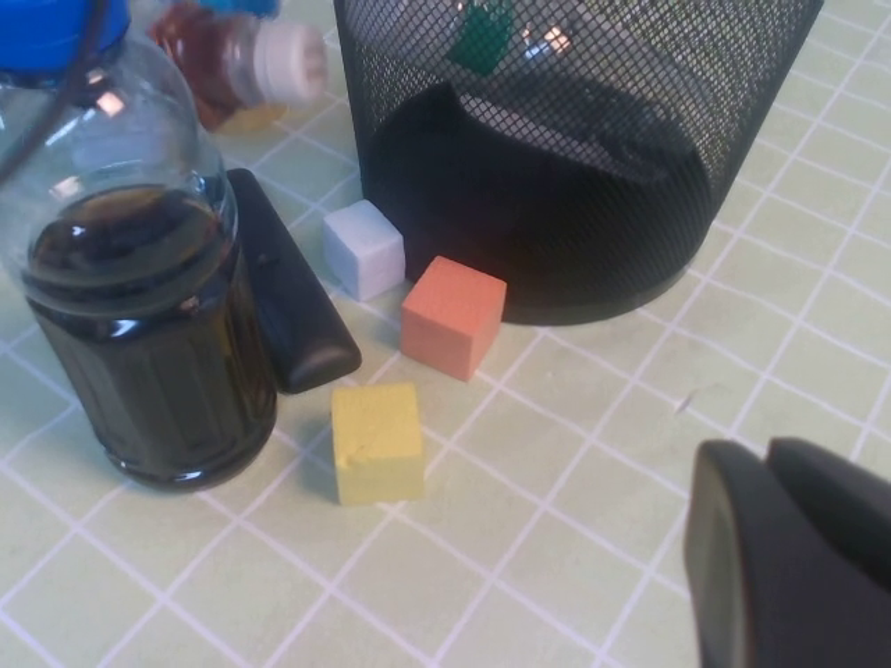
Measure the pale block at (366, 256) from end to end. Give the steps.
Physical size ≈ 4.4 cm
Edge pixels: (343, 208), (384, 291)
Size in the image = √((384 − 343)² + (291 − 208)²) = 93 px
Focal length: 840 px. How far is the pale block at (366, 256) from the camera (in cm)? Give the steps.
Depth = focal length × physical size ÷ size in the image = 840 × 4.4 ÷ 93 = 39.7 cm
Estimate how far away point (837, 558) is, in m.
0.085
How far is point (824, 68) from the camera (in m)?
0.541
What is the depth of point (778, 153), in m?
0.488
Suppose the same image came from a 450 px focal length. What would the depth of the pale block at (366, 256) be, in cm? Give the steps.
Depth = focal length × physical size ÷ size in the image = 450 × 4.4 ÷ 93 = 21.3 cm
